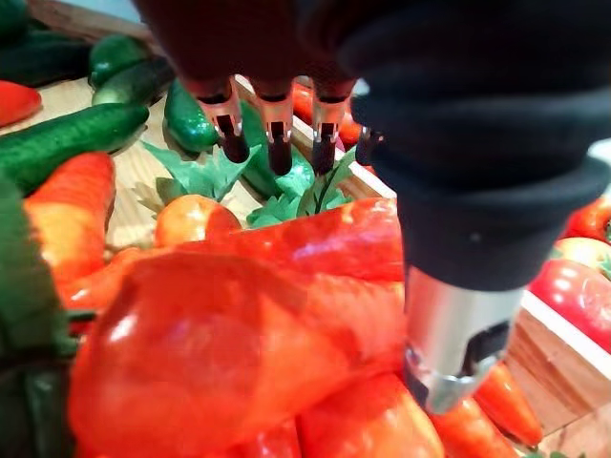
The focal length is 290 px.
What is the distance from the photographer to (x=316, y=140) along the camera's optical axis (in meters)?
0.160

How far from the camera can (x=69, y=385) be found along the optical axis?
0.196 ft

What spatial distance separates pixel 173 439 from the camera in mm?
61

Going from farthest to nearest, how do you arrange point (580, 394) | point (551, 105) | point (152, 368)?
1. point (580, 394)
2. point (152, 368)
3. point (551, 105)

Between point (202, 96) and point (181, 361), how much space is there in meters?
0.095

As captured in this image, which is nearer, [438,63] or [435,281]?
[438,63]

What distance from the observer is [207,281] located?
0.074 meters

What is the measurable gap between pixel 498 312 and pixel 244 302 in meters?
0.060

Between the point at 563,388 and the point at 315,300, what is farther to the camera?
the point at 563,388

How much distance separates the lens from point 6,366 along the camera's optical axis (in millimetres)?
55

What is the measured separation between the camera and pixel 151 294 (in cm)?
6.9

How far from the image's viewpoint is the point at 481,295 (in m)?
0.062

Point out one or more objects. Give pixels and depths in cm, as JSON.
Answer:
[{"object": "carrots", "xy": [239, 334], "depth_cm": 7.0}]

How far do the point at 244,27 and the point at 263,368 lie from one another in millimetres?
81

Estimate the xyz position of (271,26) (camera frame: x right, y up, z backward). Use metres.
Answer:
(-0.009, 0.049, -0.066)

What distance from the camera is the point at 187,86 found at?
97 mm

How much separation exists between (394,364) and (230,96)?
0.123 meters

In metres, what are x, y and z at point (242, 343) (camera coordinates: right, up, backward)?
(-0.017, -0.025, -0.070)
